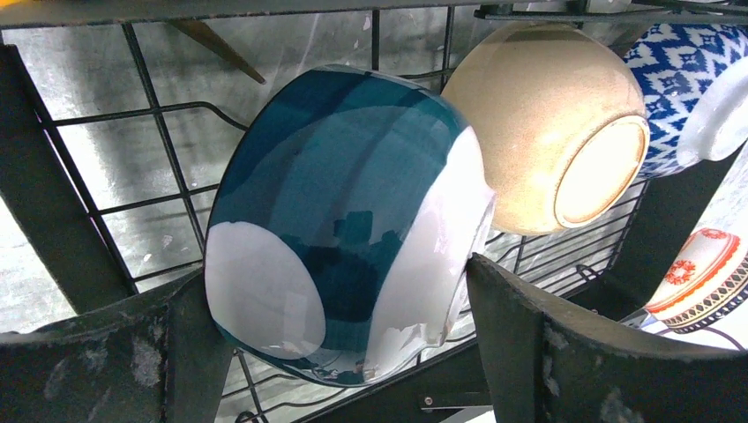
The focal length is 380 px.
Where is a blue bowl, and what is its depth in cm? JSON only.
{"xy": [351, 215], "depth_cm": 9.1}
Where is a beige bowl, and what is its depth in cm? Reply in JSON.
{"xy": [543, 90], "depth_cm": 15.9}
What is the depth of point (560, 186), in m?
0.166
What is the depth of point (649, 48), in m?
0.227
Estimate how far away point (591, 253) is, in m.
0.415
